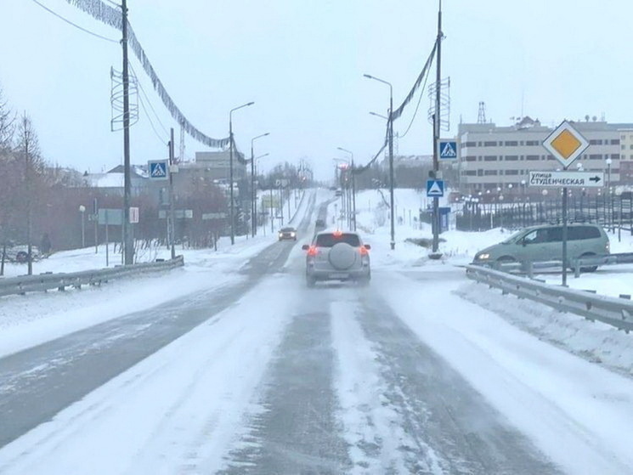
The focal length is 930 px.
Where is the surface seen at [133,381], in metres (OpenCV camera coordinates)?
(-2.12, 1.68, 10.75)

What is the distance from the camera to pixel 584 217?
5579 centimetres

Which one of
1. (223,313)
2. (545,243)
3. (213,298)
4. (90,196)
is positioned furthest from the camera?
(90,196)

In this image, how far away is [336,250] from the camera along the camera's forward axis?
27703mm

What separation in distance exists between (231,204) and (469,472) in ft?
201

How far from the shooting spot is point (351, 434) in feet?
26.2

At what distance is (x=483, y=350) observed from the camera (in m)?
13.5

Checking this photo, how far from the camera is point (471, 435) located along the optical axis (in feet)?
26.2

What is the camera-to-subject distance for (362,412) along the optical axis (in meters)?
8.93

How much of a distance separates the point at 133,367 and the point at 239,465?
5.29m

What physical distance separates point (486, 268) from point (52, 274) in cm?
1103

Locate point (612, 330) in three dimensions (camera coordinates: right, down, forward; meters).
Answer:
(4.13, 1.29, 12.94)

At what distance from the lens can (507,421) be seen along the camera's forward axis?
28.1 ft

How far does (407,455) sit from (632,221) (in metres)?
47.8

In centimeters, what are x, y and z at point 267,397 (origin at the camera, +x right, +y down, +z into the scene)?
(-52, 169, 980)

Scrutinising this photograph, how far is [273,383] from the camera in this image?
35.0 feet

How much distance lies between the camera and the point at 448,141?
35.3 metres

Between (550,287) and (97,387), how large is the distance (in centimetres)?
860

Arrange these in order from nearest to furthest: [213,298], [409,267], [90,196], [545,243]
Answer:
[213,298], [545,243], [409,267], [90,196]

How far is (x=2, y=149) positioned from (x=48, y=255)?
19795 mm

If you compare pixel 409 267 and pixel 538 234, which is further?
pixel 409 267

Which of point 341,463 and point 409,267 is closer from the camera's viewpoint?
point 341,463

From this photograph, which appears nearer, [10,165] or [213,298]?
[213,298]
